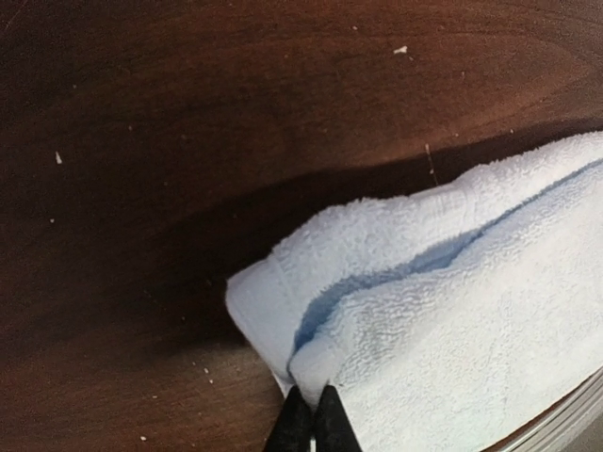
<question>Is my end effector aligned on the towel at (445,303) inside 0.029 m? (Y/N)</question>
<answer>N</answer>
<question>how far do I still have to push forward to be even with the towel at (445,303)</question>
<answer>About 2.2 cm.</answer>
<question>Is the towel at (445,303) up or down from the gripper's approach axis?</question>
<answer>Up.</answer>
